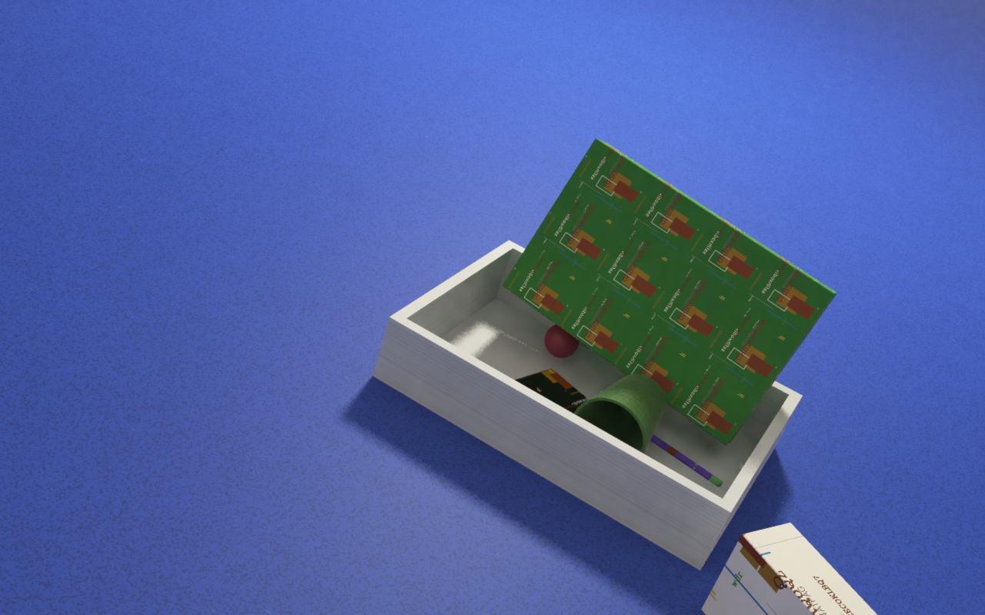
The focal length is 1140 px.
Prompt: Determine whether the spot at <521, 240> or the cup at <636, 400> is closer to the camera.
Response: the cup at <636, 400>

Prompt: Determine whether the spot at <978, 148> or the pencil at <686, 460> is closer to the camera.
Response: the pencil at <686, 460>

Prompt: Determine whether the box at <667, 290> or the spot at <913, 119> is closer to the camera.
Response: the box at <667, 290>

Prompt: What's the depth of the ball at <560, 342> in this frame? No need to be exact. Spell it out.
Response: one hundred twenty-eight centimetres

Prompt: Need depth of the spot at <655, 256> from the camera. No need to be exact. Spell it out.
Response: one hundred twenty-one centimetres

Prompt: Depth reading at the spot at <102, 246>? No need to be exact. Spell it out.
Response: one hundred twenty-three centimetres

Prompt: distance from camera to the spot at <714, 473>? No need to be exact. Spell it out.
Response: one hundred twenty centimetres

